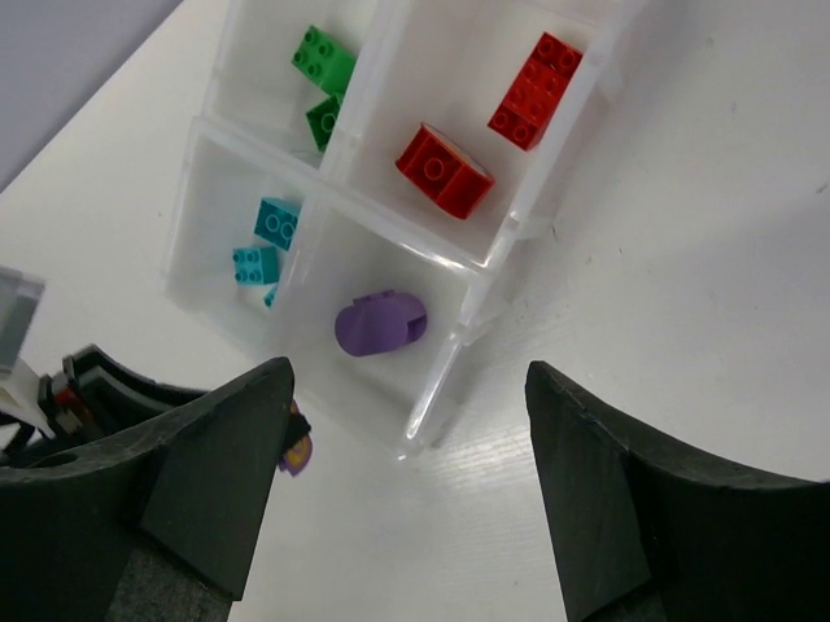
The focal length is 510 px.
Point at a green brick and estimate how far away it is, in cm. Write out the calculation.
Location: (324, 61)
Endpoints: (310, 79), (338, 44)
Span in pixels = √((338 − 310)² + (79 − 44)²) = 45 px
Real span ≈ 3.2 cm
Distance = focal length × real span ÷ span in pixels = 510 × 3.2 ÷ 45 = 36.3 cm
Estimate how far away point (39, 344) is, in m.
0.620
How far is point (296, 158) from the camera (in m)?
0.325
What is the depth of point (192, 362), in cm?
50.7
